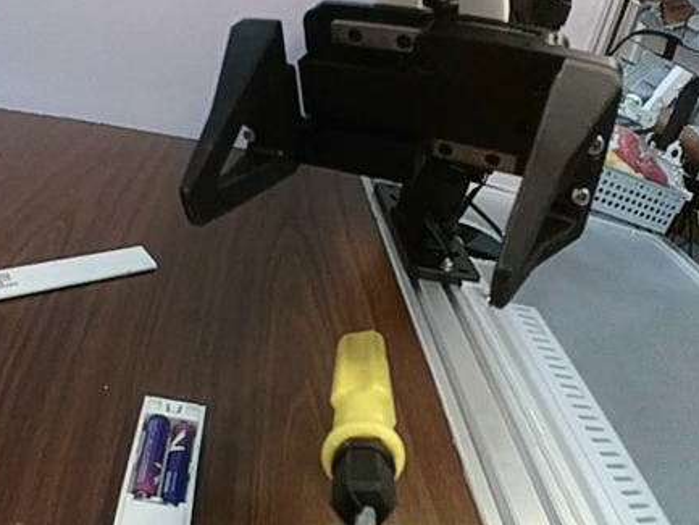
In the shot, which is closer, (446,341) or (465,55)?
(465,55)

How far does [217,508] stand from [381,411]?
0.438ft

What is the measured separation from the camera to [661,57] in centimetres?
66.5

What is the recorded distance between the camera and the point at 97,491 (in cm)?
20.6

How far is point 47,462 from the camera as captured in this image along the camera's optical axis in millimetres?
209

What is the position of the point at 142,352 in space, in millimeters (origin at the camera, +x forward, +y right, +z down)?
(292, -118, 51)

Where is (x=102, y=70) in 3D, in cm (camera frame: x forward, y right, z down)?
(62.5, -31.9, -24.8)

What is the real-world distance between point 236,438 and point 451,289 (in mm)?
256

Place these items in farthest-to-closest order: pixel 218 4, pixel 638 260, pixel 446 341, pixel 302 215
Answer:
pixel 638 260, pixel 218 4, pixel 302 215, pixel 446 341

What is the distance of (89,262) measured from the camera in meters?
0.346

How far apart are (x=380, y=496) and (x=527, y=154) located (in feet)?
0.467

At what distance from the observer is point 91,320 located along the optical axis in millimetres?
301

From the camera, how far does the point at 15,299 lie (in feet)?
0.963

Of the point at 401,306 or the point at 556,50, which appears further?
the point at 401,306

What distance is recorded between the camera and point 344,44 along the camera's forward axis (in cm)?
19.9

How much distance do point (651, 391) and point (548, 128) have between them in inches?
13.59

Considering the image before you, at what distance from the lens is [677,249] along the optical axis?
80.3 cm

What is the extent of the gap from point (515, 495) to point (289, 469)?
0.124 metres

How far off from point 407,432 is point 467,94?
19.1 centimetres

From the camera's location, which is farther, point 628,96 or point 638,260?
point 628,96

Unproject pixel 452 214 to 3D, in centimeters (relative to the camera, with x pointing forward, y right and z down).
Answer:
(52.1, 10.0, -4.7)

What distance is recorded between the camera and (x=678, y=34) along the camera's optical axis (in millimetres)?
643

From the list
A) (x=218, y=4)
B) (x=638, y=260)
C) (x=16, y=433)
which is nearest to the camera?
(x=16, y=433)
